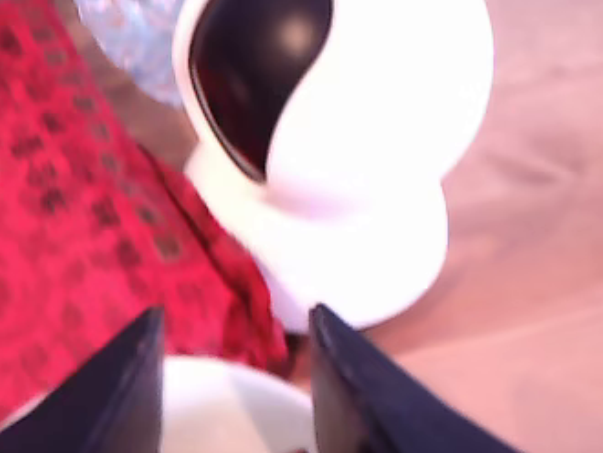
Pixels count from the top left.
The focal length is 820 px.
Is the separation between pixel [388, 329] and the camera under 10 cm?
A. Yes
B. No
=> B
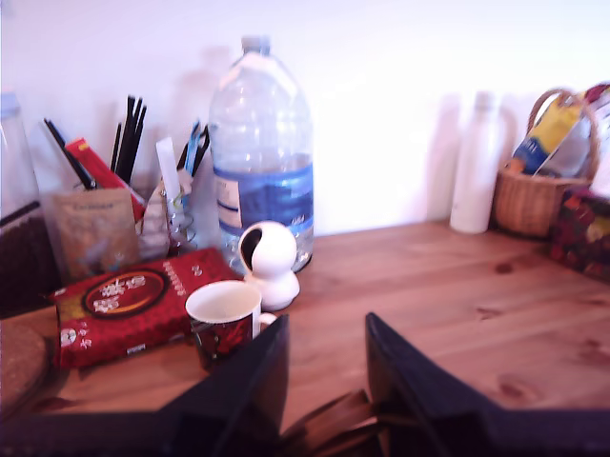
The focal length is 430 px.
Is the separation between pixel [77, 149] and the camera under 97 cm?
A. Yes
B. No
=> A
